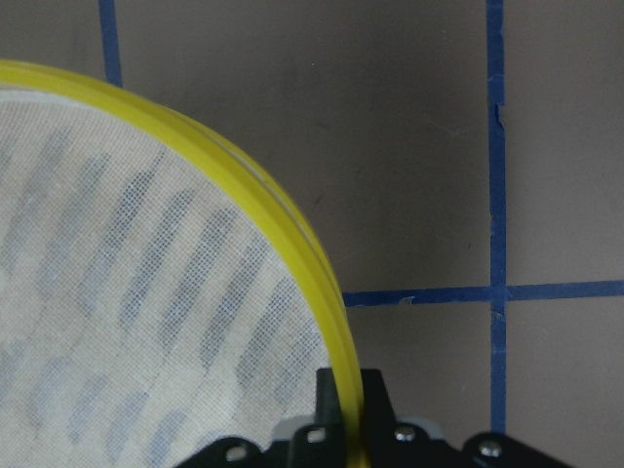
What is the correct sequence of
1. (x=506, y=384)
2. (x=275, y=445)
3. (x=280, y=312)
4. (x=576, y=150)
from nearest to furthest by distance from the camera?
(x=275, y=445)
(x=280, y=312)
(x=576, y=150)
(x=506, y=384)

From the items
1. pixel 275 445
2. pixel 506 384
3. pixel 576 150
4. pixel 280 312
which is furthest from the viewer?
pixel 506 384

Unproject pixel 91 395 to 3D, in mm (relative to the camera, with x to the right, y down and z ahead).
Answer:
(-80, 58, 163)

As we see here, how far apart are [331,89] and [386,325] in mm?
156

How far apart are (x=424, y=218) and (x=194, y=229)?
0.580 feet

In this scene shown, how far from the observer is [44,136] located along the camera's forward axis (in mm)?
145

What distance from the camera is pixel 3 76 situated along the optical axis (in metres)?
0.12

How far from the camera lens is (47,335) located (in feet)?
0.53

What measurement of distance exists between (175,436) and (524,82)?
10.54 inches

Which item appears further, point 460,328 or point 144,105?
point 460,328

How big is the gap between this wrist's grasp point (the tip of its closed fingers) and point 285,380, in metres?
0.02

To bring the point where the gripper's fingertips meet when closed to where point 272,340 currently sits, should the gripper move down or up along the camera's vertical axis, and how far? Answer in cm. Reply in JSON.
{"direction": "up", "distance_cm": 2.1}

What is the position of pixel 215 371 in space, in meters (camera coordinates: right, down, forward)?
(-0.034, 0.048, 0.159)

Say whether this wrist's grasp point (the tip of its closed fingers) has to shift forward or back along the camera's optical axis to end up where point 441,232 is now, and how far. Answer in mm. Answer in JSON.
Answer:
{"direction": "forward", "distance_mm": 130}

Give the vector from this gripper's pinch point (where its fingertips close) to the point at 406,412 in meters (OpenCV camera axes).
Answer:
(0.051, 0.064, 0.148)

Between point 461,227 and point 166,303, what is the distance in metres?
0.20

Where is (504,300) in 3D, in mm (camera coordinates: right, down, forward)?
(124, 43, 294)

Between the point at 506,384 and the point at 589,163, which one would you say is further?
the point at 506,384

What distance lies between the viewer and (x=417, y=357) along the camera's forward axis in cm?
30.2

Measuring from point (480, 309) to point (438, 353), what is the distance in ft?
0.13

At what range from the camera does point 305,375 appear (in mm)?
155

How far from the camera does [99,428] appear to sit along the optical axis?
0.542 ft

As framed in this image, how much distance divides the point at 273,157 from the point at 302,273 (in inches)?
7.06

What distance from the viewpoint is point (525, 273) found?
29.2 centimetres

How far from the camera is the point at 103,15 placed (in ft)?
0.93

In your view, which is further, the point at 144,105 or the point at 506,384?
the point at 506,384

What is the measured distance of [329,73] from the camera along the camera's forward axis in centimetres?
28.1
